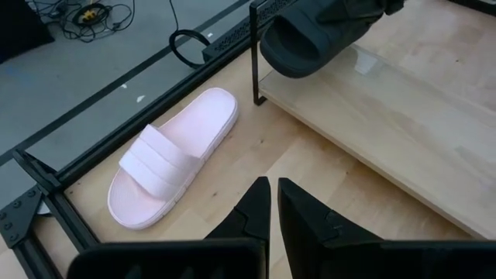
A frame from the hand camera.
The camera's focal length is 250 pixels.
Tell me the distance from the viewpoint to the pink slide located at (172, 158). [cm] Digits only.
32.8
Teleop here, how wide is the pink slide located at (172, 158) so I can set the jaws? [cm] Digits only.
9.7
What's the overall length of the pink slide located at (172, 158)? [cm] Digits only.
24.6
